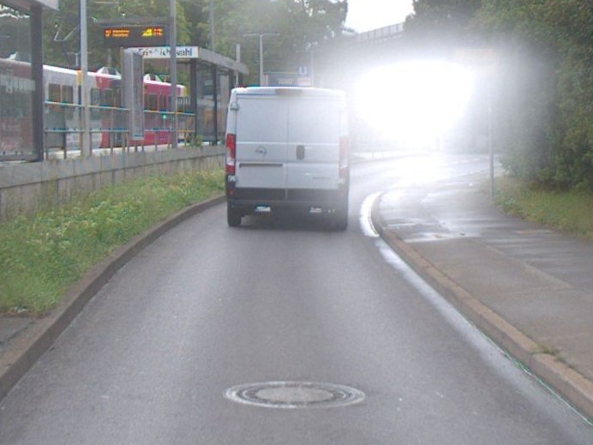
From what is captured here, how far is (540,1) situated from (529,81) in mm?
5308

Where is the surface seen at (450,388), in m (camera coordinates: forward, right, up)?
(8.52, 0.94, -0.97)

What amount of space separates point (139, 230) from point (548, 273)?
21.5ft

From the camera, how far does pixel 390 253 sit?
60.2 ft

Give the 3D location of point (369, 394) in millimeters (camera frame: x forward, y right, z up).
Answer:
(8263, 436, -967)

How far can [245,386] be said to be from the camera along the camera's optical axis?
8.49m

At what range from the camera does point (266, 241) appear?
784 inches

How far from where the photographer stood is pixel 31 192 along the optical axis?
65.9 feet

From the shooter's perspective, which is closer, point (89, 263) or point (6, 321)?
point (6, 321)

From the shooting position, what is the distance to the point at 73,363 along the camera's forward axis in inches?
366

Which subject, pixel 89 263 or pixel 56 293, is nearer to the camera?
pixel 56 293

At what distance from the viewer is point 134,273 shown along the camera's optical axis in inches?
591

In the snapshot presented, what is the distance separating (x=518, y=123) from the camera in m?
27.3

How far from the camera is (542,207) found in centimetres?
2327

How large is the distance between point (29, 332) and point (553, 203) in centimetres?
1504

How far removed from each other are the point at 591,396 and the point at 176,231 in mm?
13993

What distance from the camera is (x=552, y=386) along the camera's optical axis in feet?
29.1

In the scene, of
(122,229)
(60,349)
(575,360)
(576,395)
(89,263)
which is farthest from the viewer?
(122,229)

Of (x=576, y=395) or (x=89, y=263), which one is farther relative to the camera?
(x=89, y=263)

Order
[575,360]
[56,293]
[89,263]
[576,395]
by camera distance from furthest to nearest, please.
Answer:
1. [89,263]
2. [56,293]
3. [575,360]
4. [576,395]

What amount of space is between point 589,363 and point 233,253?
31.5ft

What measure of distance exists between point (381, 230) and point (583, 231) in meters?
4.50

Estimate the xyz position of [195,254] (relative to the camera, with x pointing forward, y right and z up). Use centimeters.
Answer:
(1768, -128, -38)
